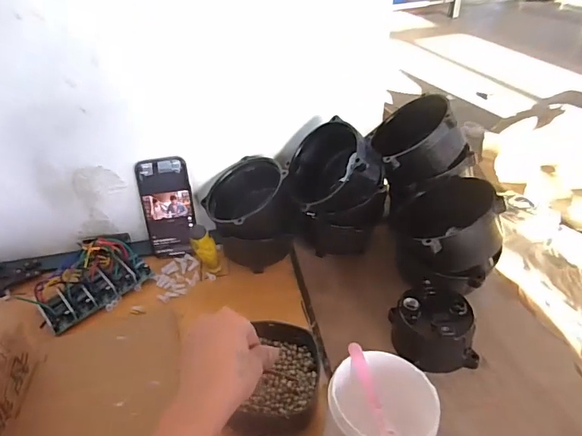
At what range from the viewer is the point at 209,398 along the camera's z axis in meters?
0.36

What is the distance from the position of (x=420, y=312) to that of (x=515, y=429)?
147mm

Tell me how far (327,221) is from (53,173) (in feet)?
1.38

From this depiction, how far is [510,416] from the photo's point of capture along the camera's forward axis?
0.50 m

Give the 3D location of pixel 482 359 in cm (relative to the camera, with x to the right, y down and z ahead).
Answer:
(22.9, 17.1, 55.7)

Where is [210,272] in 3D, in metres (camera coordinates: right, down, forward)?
(-0.128, 0.084, 0.676)

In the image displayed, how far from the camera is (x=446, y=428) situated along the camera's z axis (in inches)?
19.28

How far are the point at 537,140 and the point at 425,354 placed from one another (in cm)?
130.1

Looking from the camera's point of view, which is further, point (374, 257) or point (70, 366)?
point (374, 257)

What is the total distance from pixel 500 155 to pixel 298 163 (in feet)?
4.16

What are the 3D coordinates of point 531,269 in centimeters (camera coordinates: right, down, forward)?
(66.1, 14.4, 128.2)

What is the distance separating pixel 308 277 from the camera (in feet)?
2.22

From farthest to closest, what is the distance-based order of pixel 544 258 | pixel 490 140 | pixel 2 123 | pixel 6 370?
pixel 490 140
pixel 544 258
pixel 2 123
pixel 6 370

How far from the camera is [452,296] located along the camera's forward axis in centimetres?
56.2

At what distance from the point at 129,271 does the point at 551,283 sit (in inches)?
42.73

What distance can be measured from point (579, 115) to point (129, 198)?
1.49 meters

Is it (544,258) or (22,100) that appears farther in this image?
(544,258)

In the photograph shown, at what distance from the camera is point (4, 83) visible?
1.841 ft

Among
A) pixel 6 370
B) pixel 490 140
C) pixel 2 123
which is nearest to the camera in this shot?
pixel 6 370

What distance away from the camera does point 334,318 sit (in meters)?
0.62

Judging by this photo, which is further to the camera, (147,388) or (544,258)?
(544,258)

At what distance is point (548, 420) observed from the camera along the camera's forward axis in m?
0.49

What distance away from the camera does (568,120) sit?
1.53 meters
